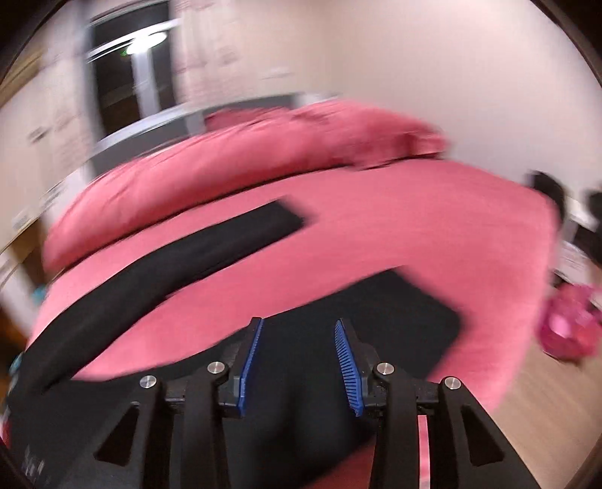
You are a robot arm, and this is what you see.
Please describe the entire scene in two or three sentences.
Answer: A bed covered in pink bedding, with a long rolled or bunched pink section toward its far side, fills much of the view, and a black garment lies across its near side. Two dark gripper fingers with blue ridged pads extend from the bottom edge of the image. Behind the bed are pale walls and a dark window with patterned curtains, while a bright pink item and some dark objects appear to the right, above a light-coloured floor.
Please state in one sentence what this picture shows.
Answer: The picture shows a black long-sleeved garment spread out on a bed with pink bedding, with the two jaws of a gripper in the foreground.
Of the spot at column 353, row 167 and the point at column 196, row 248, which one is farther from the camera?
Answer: It would be the spot at column 353, row 167.
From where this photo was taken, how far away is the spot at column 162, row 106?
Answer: About 53.7 inches from the camera.
